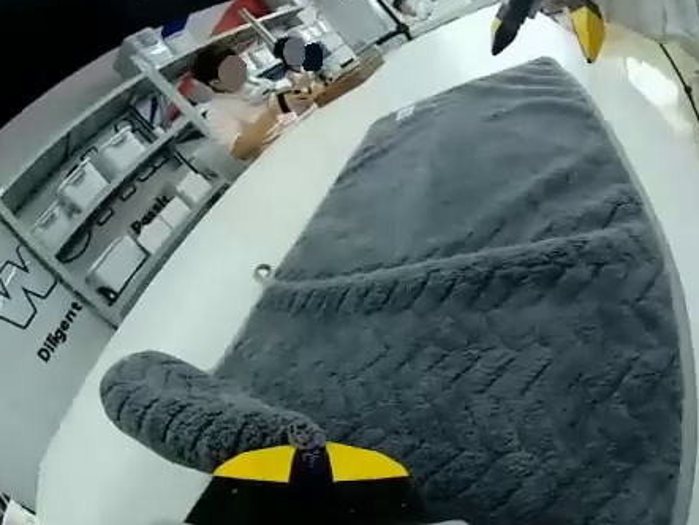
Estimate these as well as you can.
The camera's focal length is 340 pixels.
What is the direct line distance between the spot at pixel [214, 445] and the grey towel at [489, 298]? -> They're about 154 millimeters apart.
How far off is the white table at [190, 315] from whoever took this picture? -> Roughly 445 millimeters from the viewpoint.
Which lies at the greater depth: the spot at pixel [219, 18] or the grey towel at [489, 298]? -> I think the spot at pixel [219, 18].
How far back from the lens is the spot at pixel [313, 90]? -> It's roughly 1322 millimeters from the lens.
